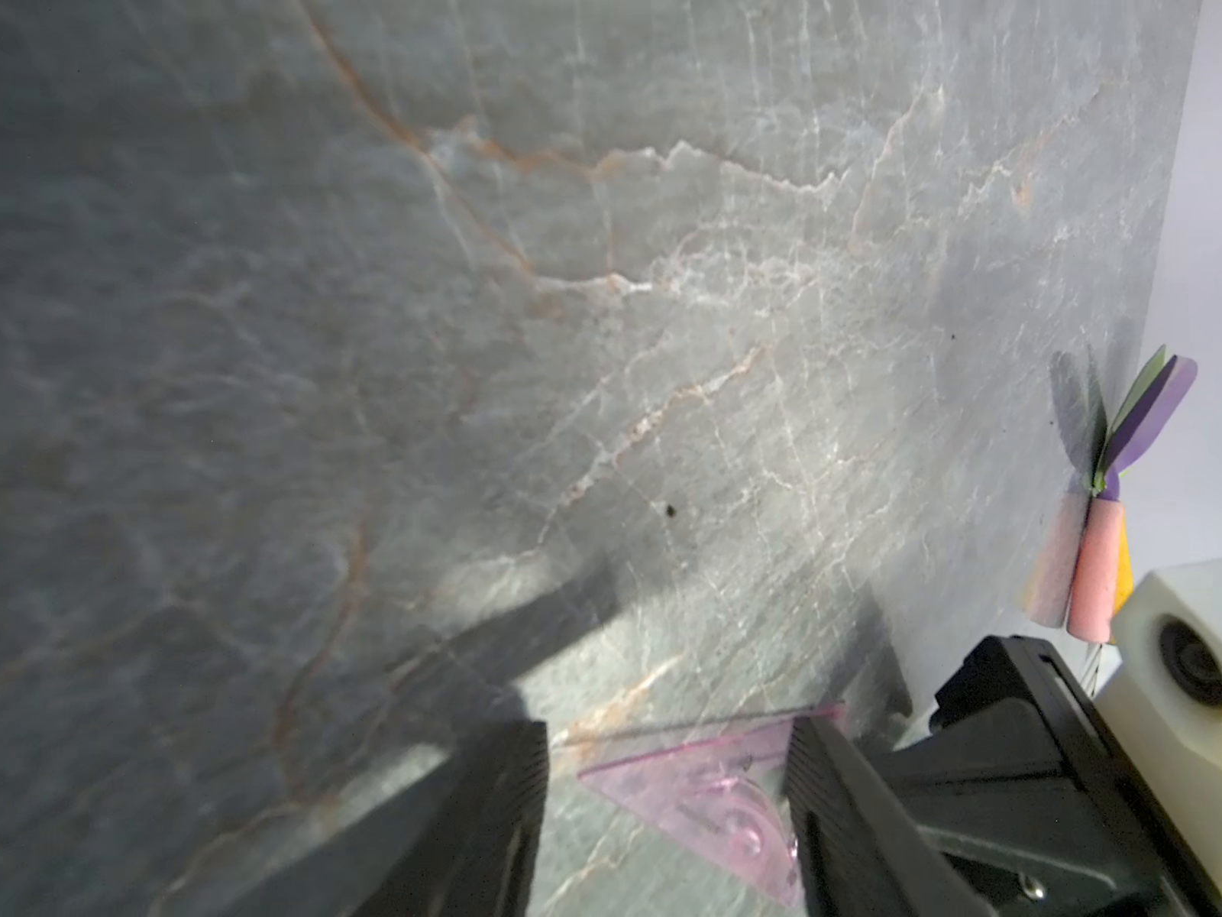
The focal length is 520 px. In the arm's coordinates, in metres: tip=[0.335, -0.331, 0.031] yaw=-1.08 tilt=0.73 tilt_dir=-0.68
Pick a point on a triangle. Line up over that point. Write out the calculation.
Triangle: pixel (718, 785)
Where the gripper would land: (604, 695)
Error right in the image ~ 0.036 m
Error up in the image ~ -0.042 m
Image right, in the arm's axes = (cos(yaw), sin(yaw)) = (cos(-1.08), sin(-1.08)) = (0.471, -0.882)
Image up, in the arm's axes = (-sin(yaw), cos(yaw)) = (0.882, 0.471)
Move = error right * image right + error up * image up = 0.036 * (0.471, -0.882) + (-0.042) * (0.882, 0.471) = (-0.020, -0.052) m
Goal = tip + move = (0.335, -0.331) + (-0.020, -0.052) = (0.315, -0.383) m
Length of the move = sqrt((-0.020)**2 + (-0.052)**2) = 0.056 m
Lined up before moving (within 0.02 m)? 0.056 >= 0.02, so no
